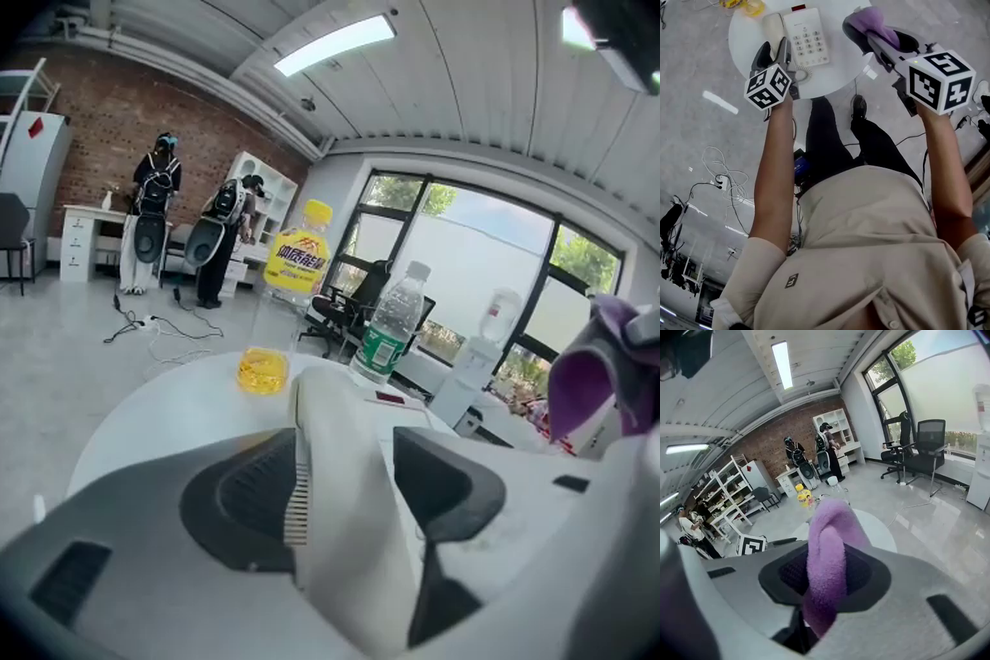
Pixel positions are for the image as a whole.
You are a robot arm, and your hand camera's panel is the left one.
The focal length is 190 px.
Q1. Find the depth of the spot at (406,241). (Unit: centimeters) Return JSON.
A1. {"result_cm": 229}

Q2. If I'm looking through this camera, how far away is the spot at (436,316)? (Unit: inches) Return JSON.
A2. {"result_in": 83}

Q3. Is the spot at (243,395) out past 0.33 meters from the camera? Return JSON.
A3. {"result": false}

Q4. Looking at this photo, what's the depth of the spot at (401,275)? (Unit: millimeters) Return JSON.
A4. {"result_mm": 2361}

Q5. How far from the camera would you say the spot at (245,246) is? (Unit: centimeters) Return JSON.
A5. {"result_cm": 250}

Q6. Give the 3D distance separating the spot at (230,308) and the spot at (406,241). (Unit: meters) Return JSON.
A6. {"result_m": 2.38}

